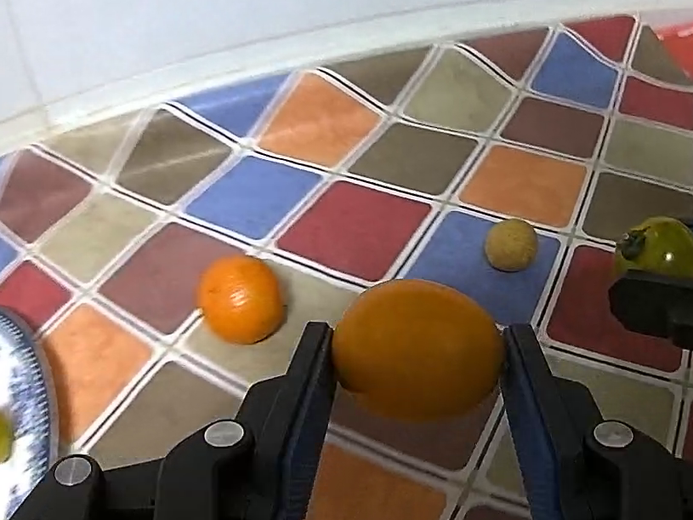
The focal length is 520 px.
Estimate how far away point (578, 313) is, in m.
0.24
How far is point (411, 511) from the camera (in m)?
0.17
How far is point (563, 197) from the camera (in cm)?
31.0
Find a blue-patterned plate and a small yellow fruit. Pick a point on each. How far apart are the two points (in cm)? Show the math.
Blue-patterned plate: at (26, 374), depth ≈ 19.3 cm
Small yellow fruit: at (511, 244), depth ≈ 25.1 cm
Offset across the image ≈ 24.4 cm
Depth offset = 25.1 − 19.3 = 5.8 cm
Total distance = √(offset across the image² + depth offset²) = √(24.4² + 5.8²) = 25.1 cm
